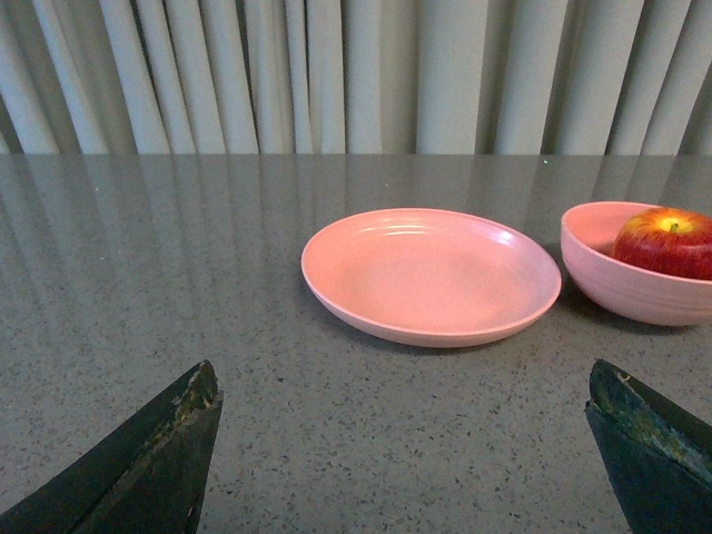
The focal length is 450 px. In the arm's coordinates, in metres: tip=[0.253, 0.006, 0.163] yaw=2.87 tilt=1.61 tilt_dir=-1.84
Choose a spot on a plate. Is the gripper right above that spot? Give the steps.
Plate: pixel (432, 277)
Spot straight below the gripper: below the picture
Error right in the picture ≈ 0.055 m
Error up in the picture ≈ 0.239 m
Picture right, in the arm's axes = (cos(yaw), sin(yaw)) = (cos(2.87), sin(2.87)) = (-0.963, 0.268)
Picture up, in the arm's axes = (-sin(yaw), cos(yaw)) = (-0.268, -0.963)
Move = error right · picture right + error up · picture up = 0.055 · (-0.963, 0.268) + 0.239 · (-0.268, -0.963) = (-0.117, -0.215) m
Goal = tip + move = (0.253, 0.006) + (-0.117, -0.215) = (0.136, -0.209) m
Length of the move = √((-0.117)² + (-0.215)²) = 0.245 m
Lined up (within 0.02 m)? 0.245 ≥ 0.02, so no
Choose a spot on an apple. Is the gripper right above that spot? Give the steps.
Apple: pixel (666, 243)
Spot straight below the gripper: below the picture
Error right in the picture ≈ 0.203 m
Error up in the picture ≈ 0.194 m
Picture right, in the arm's axes = (cos(yaw), sin(yaw)) = (cos(2.87), sin(2.87)) = (-0.963, 0.268)
Picture up, in the arm's axes = (-sin(yaw), cos(yaw)) = (-0.268, -0.963)
Move = error right · picture right + error up · picture up = 0.203 · (-0.963, 0.268) + 0.194 · (-0.268, -0.963) = (-0.247, -0.132) m
Goal = tip + move = (0.253, 0.006) + (-0.247, -0.132) = (0.006, -0.126) m
Length of the move = √((-0.247)² + (-0.132)²) = 0.280 m
Lined up (within 0.02 m)? 0.280 ≥ 0.02, so no
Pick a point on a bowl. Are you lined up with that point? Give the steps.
Bowl: pixel (623, 290)
Spot straight below the gripper: below the picture
Error right in the picture ≈ 0.162 m
Error up in the picture ≈ 0.163 m
Picture right, in the arm's axes = (cos(yaw), sin(yaw)) = (cos(2.87), sin(2.87)) = (-0.963, 0.268)
Picture up, in the arm's axes = (-sin(yaw), cos(yaw)) = (-0.268, -0.963)
Move = error right · picture right + error up · picture up = 0.162 · (-0.963, 0.268) + 0.163 · (-0.268, -0.963) = (-0.200, -0.114) m
Goal = tip + move = (0.253, 0.006) + (-0.200, -0.114) = (0.053, -0.108) m
Length of the move = √((-0.200)² + (-0.114)²) = 0.230 m
Lined up (within 0.02 m)? 0.230 ≥ 0.02, so no
